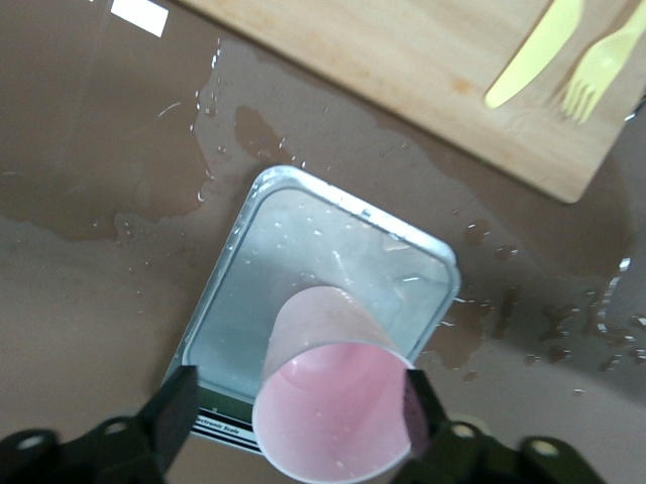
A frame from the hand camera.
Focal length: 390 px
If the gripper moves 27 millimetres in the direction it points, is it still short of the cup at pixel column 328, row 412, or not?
yes
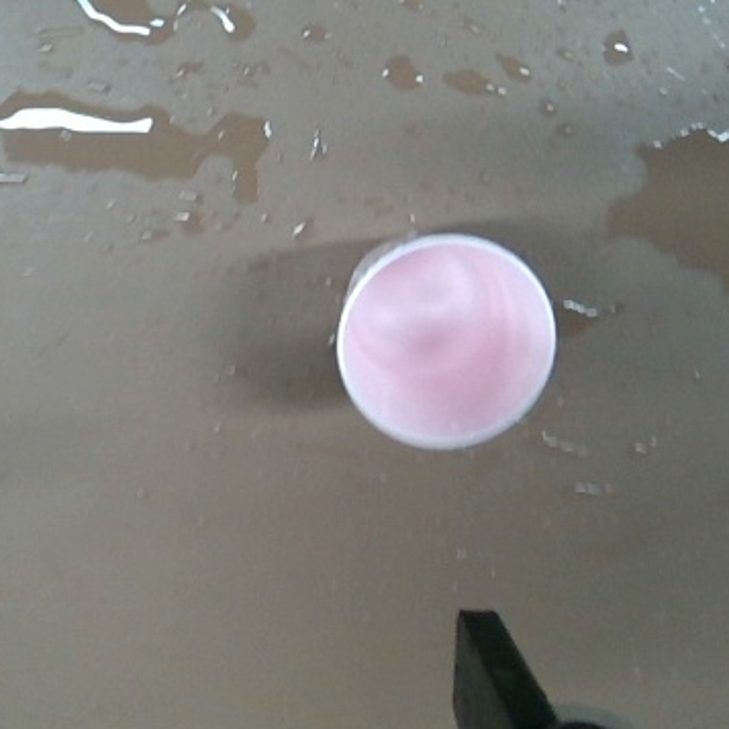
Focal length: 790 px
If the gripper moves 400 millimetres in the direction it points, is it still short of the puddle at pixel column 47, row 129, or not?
no
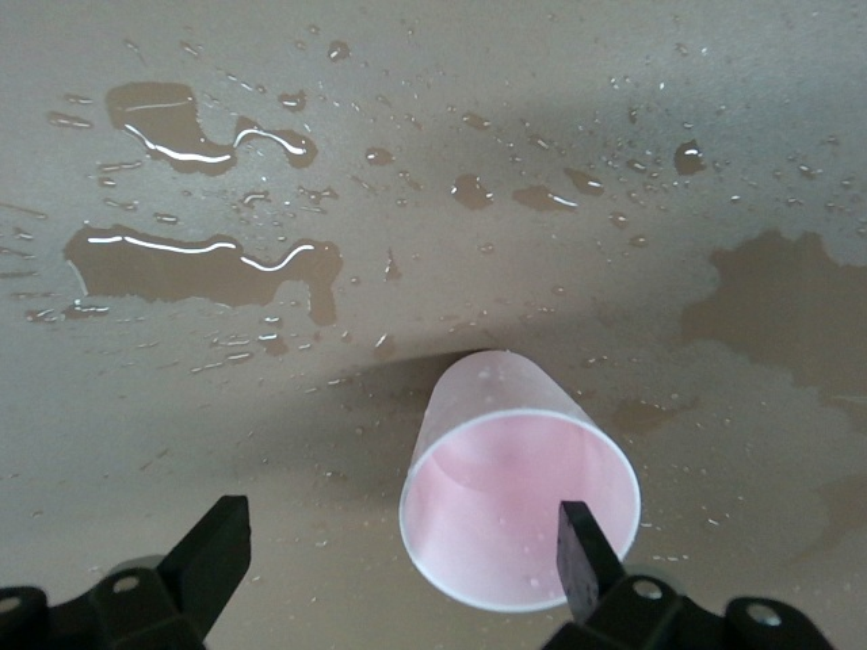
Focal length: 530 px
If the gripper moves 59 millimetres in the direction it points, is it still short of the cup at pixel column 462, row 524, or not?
no
